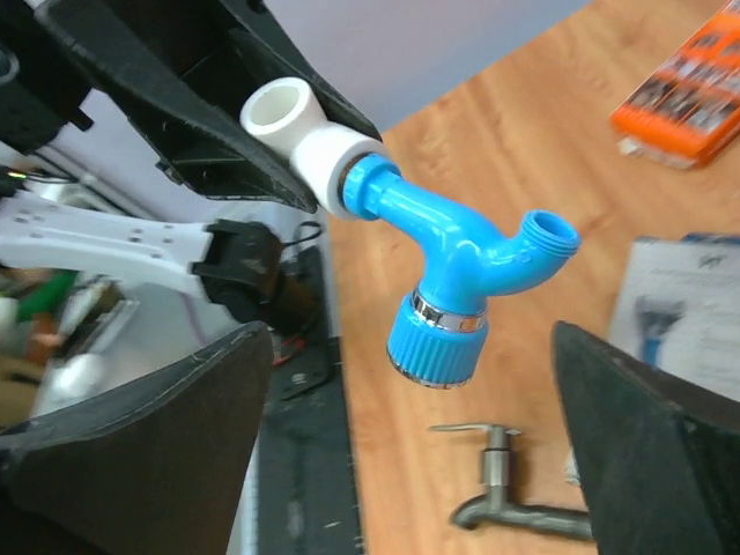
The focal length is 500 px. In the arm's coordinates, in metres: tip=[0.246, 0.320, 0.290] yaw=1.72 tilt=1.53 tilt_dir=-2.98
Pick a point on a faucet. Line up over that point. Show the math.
Faucet: at (482, 265)
Going straight down, the gripper lands at: (578, 514)
Offset right in the image ≈ 0.025 m (as if seen from straight overhead; perspective puts the point's pixel left of the landing spot)
Offset up in the image ≈ 0.030 m
Image right, in the arm's axes = (cos(yaw), sin(yaw)) = (cos(1.72), sin(1.72)) = (-0.149, 0.989)
Image up, in the arm's axes = (-sin(yaw), cos(yaw)) = (-0.989, -0.149)
Move = offset right × image right + offset up × image up = 0.025 × (-0.149, 0.989) + 0.030 × (-0.989, -0.149) = (-0.033, 0.020) m
Goal = tip + move = (0.246, 0.320) + (-0.033, 0.020) = (0.213, 0.340) m
Distance to move = √((-0.033)² + 0.020²) = 0.039 m
Already lined up (within 0.02 m)? 0.039 ≥ 0.02, so no
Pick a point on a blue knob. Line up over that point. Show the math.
Blue knob: at (438, 338)
Going straight down, the gripper lands at: (578, 514)
Offset right in the image ≈ 0.001 m
Offset up in the image ≈ 0.015 m
Image right, in the arm's axes = (cos(yaw), sin(yaw)) = (cos(1.72), sin(1.72)) = (-0.149, 0.989)
Image up, in the arm's axes = (-sin(yaw), cos(yaw)) = (-0.989, -0.149)
Move = offset right × image right + offset up × image up = 0.001 × (-0.149, 0.989) + 0.015 × (-0.989, -0.149) = (-0.015, -0.001) m
Goal = tip + move = (0.246, 0.320) + (-0.015, -0.001) = (0.231, 0.319) m
Distance to move = √((-0.015)² + (-0.001)²) = 0.015 m
Already lined up (within 0.02 m)? 0.015 < 0.02, so yes
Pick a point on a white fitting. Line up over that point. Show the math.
White fitting: at (281, 115)
Going straight down, the gripper lands at: (578, 514)
Offset right in the image ≈ -0.046 m
Offset up in the image ≈ 0.110 m
Image right, in the arm's axes = (cos(yaw), sin(yaw)) = (cos(1.72), sin(1.72)) = (-0.149, 0.989)
Image up, in the arm's axes = (-sin(yaw), cos(yaw)) = (-0.989, -0.149)
Move = offset right × image right + offset up × image up = -0.046 × (-0.149, 0.989) + 0.110 × (-0.989, -0.149) = (-0.102, -0.062) m
Goal = tip + move = (0.246, 0.320) + (-0.102, -0.062) = (0.144, 0.258) m
Distance to move = √((-0.102)² + (-0.062)²) = 0.119 m
Already lined up (within 0.02 m)? 0.119 ≥ 0.02, so no
